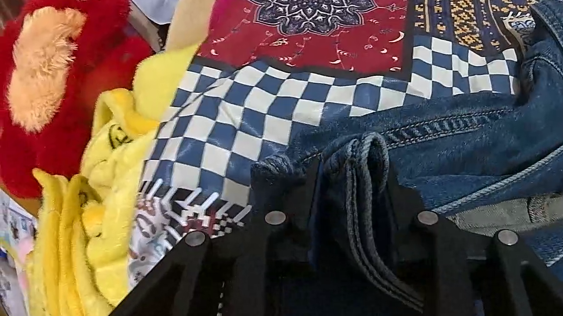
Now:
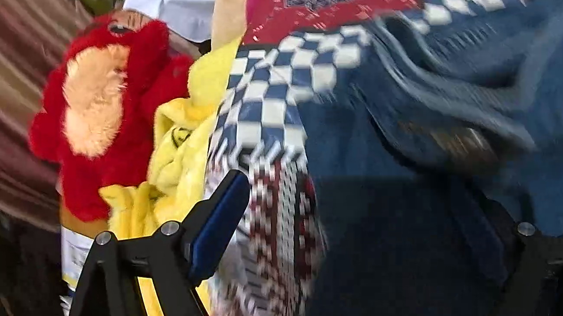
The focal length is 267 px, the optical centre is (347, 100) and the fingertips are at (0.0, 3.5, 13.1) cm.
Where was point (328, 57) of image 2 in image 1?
[286, 107]
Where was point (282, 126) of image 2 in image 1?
[223, 175]
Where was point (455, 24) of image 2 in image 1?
[437, 105]
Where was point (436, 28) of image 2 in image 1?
[414, 106]
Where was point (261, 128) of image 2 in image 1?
[199, 173]
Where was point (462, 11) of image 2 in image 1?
[446, 84]
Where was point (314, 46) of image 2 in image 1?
[273, 87]
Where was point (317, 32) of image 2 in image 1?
[280, 69]
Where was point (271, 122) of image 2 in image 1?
[211, 168]
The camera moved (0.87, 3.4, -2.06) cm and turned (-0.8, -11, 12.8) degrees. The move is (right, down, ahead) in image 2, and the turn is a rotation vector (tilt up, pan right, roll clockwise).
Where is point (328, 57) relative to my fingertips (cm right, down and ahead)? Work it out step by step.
In image 1: (286, 107)
Lens distortion: small
With the camera's turn undone = (286, 107) rotated by (0.8, 11, -12.8) degrees = (340, 111)
Parallax in y = 111 - 57 = 54 px
Pixels from centre = 111 - 100 = 11 px
Depth = (focal length * move down - pixels from centre * move ahead) / parallax = (267 * 3.4 - 11 * (-2.06)) / 54 = (907.8 - (-22.66)) / 54 = 930.46 / 54 = 17.2 cm
Right of the camera = (x - centre x) * depth / focal length = (328 - 347) * 17.2 / 267 = -1.2 cm
Down from the camera = (y - centre y) * depth / focal length = (57 - 100) * 17.2 / 267 = -2.8 cm
From the fingertips = (right, down, depth) - fingertips = (-1.2, -2.8, 17.2) - (0.0, 3.5, 13.1) = (-1.2, -6.3, 4.1) cm
Between the fingers? no
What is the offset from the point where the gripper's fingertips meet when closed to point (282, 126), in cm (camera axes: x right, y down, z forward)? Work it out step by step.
In image 1: (223, 175)
Lens distortion: too large to triangulate
Estimated depth: about 15.5 cm
Right of the camera = (x - centre x) * depth / focal length = (282 - 347) * 15.5 / 267 = -3.8 cm
Down from the camera = (y - centre y) * depth / focal length = (126 - 100) * 15.5 / 267 = 1.5 cm
From the fingertips = (right, down, depth) - fingertips = (-3.8, 1.5, 15.5) - (0.0, 3.5, 13.1) = (-3.8, -2.0, 2.4) cm
Between the fingers? no
